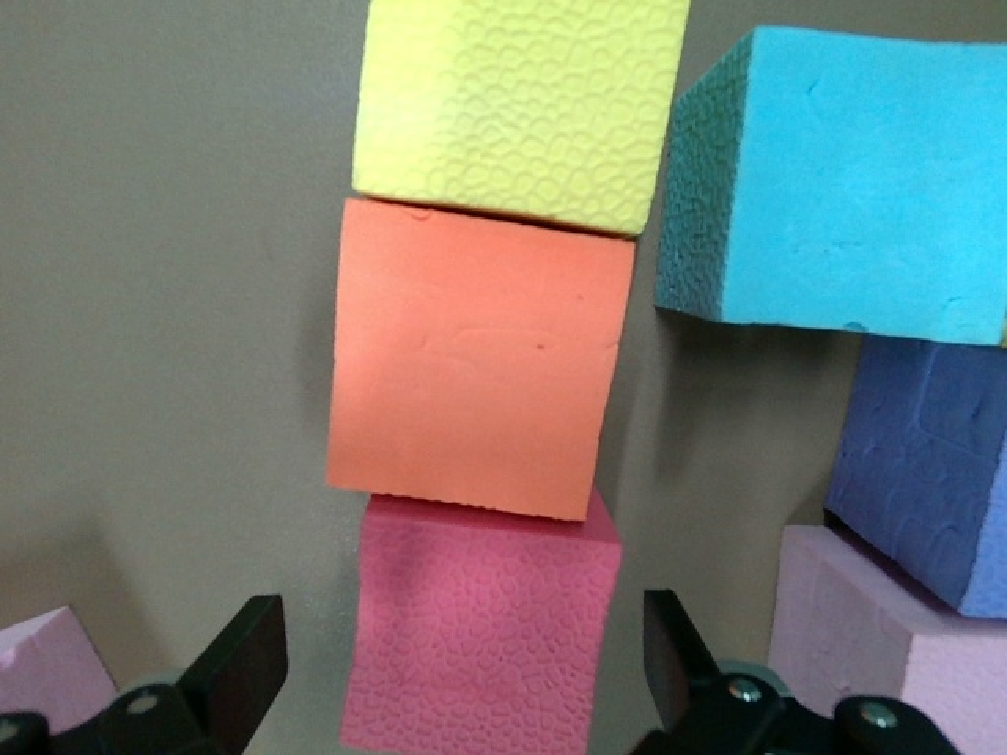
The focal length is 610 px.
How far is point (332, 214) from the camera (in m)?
0.18
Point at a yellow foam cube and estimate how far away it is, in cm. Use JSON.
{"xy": [523, 109], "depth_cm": 10.9}
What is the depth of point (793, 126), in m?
0.12
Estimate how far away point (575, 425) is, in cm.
12.3
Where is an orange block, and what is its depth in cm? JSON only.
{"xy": [480, 323], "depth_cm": 11.8}
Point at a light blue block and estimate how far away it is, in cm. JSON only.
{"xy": [837, 200], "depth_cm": 12.2}
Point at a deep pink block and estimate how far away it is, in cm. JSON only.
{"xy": [483, 604], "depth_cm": 12.8}
